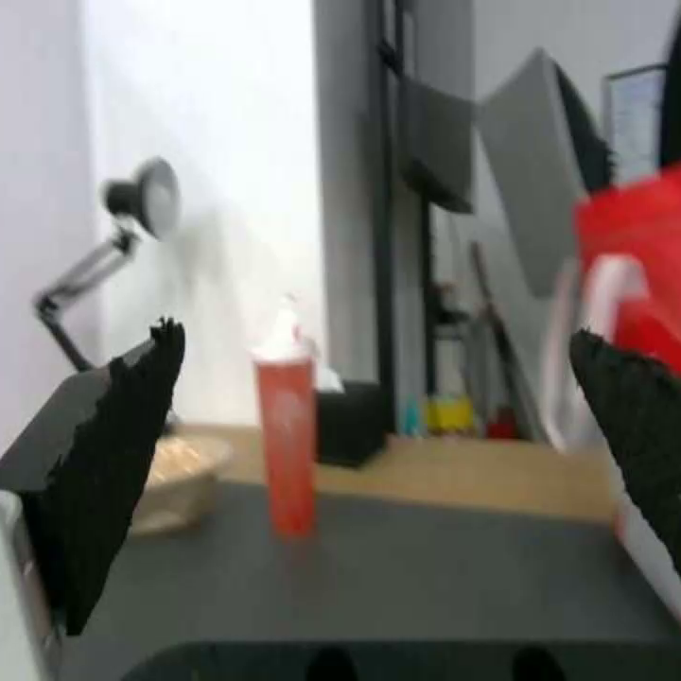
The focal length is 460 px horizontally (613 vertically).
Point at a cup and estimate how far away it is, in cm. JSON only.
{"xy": [285, 381], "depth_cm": 56.2}
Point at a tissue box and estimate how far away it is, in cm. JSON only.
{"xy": [351, 414], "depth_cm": 78.4}
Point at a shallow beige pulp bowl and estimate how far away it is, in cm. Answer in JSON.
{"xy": [183, 499], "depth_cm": 60.6}
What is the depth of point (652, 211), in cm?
32.5
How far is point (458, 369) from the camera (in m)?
1.960
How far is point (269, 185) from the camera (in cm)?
103.8
